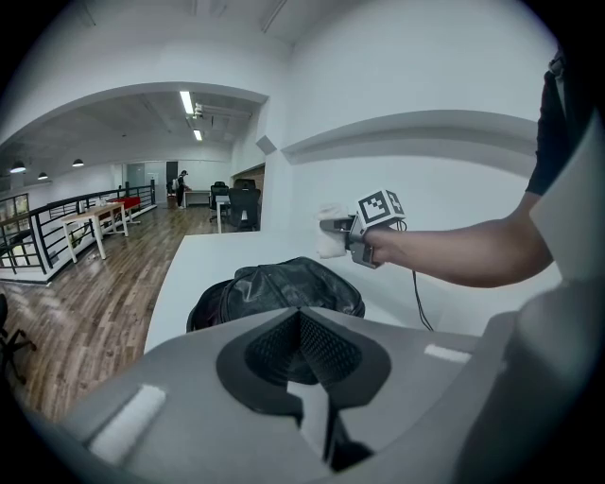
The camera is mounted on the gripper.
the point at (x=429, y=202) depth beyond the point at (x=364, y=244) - 23.6 cm.
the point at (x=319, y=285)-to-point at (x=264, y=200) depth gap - 150.3 cm.
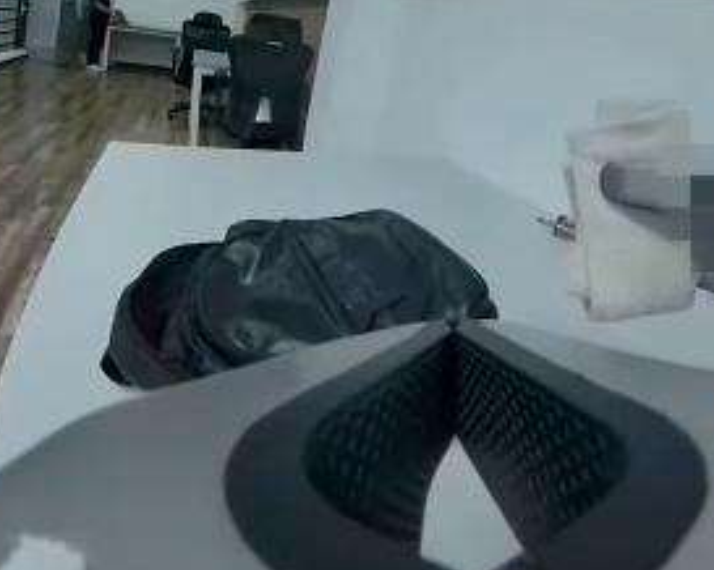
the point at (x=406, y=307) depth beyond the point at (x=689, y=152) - 22.4 cm.
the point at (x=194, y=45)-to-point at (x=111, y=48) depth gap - 127.1 cm.
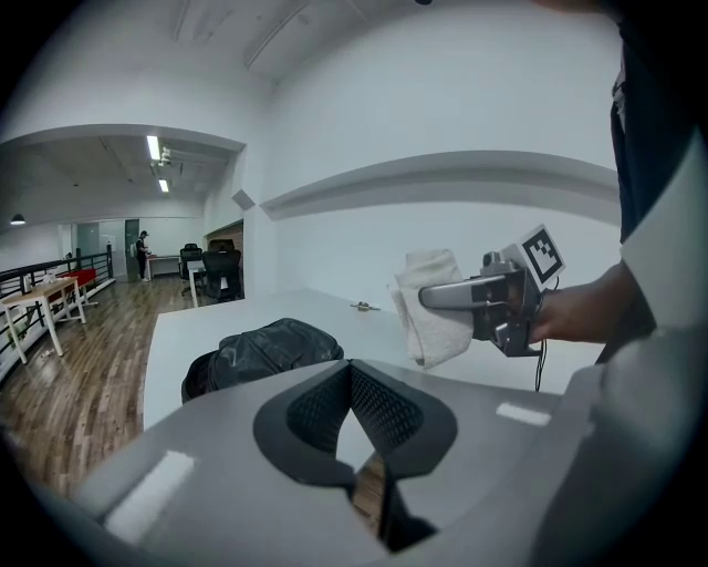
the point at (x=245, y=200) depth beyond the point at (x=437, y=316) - 126.2 cm.
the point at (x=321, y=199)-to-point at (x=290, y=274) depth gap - 33.9 cm.
